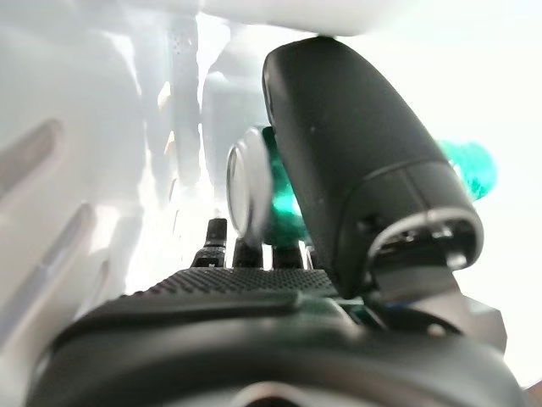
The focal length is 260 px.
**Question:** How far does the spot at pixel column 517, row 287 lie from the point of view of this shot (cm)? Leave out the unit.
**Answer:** 21.8

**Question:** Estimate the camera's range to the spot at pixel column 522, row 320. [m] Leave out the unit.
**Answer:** 0.217

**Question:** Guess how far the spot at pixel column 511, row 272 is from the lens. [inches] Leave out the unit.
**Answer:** 8.7

